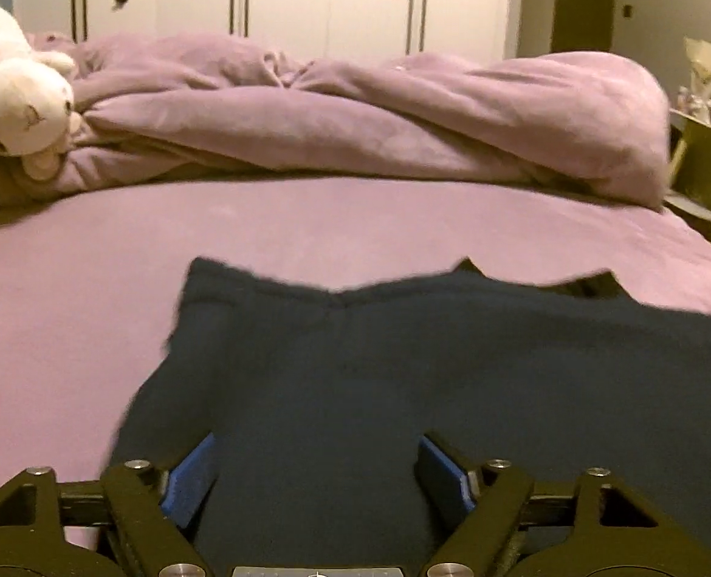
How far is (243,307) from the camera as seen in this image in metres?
0.217

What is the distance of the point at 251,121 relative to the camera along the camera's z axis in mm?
586

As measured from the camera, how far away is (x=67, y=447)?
0.644 ft

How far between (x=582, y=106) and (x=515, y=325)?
21.27 inches

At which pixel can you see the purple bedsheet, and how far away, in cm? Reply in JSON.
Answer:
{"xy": [10, 327], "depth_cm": 29.1}

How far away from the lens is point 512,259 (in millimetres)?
441

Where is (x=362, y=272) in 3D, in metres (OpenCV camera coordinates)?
(0.006, -0.014, 0.393)

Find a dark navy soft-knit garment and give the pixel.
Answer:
(436,370)

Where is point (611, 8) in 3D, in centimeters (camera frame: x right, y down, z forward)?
(187.4, -205.1, 242.5)

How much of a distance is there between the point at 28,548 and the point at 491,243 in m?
0.471

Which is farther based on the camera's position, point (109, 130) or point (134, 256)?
point (109, 130)

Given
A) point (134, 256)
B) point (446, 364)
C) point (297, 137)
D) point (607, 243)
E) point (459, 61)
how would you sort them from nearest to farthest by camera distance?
point (446, 364)
point (134, 256)
point (607, 243)
point (297, 137)
point (459, 61)

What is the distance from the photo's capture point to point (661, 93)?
0.625 m

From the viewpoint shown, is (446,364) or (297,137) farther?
(297,137)

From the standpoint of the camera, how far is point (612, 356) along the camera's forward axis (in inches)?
8.36

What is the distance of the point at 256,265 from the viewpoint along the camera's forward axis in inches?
15.68

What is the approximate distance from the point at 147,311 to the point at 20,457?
16.1 centimetres

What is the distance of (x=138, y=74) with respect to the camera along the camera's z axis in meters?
0.614

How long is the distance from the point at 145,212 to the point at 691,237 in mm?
792
